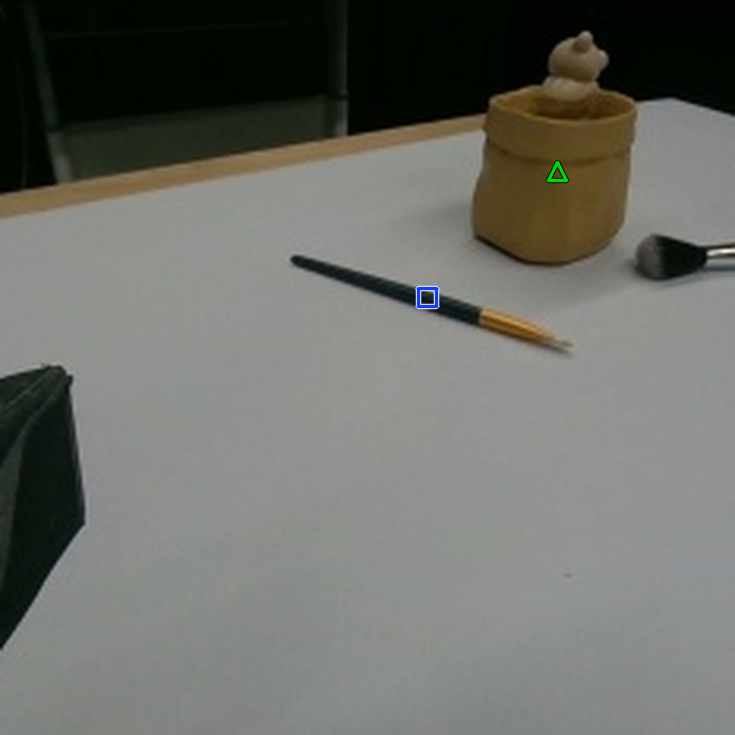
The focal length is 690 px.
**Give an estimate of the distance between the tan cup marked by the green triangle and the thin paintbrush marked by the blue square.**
91 mm

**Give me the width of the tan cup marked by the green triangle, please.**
76 mm

